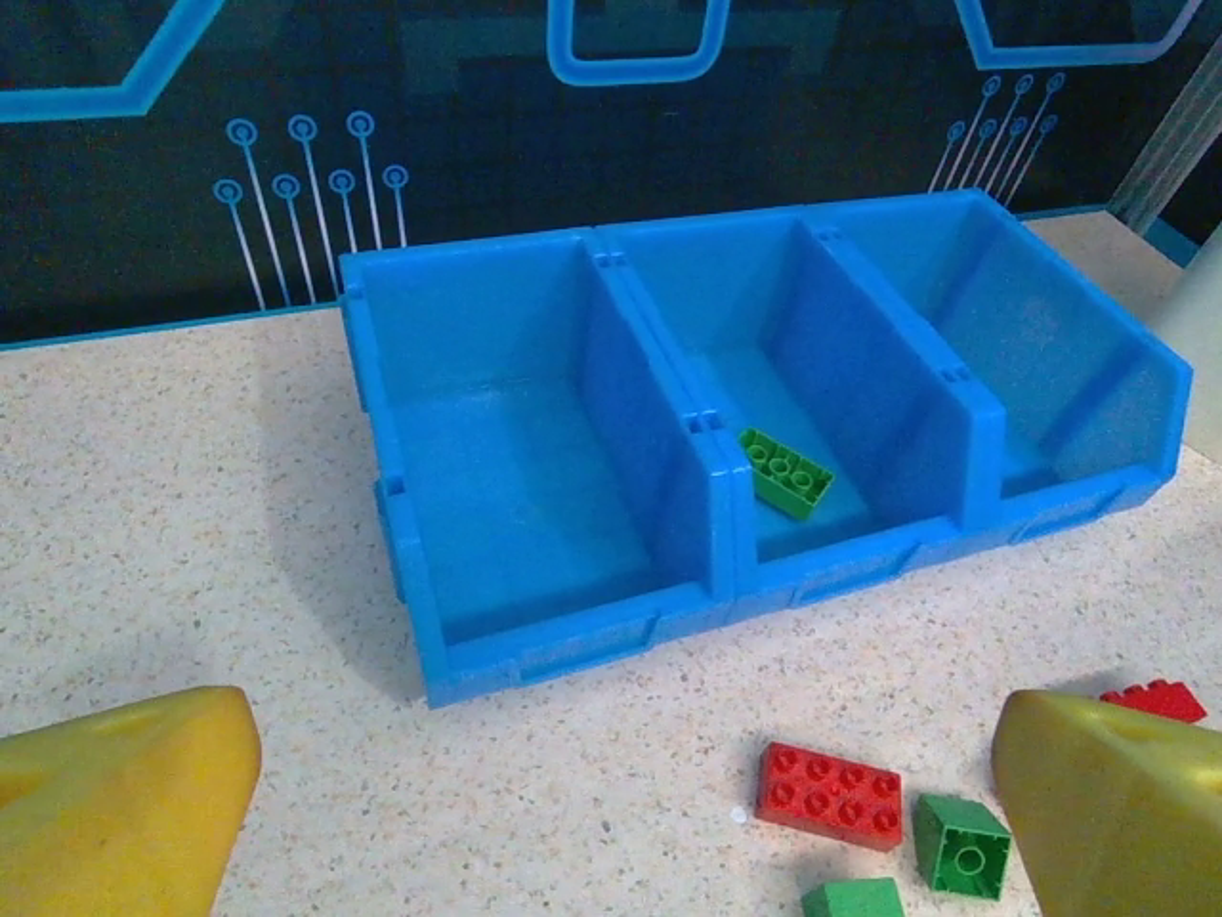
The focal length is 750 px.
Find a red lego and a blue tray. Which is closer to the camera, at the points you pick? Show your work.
Red lego: at (821, 793), depth ≈ 34.4 cm
Blue tray: at (562, 386), depth ≈ 51.8 cm
Depths: 34.4 < 51.8
Answer: red lego
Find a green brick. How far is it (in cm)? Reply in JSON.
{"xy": [961, 839], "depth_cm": 33.1}
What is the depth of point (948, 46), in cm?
60.4
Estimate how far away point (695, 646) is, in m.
0.407
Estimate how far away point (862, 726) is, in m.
0.387
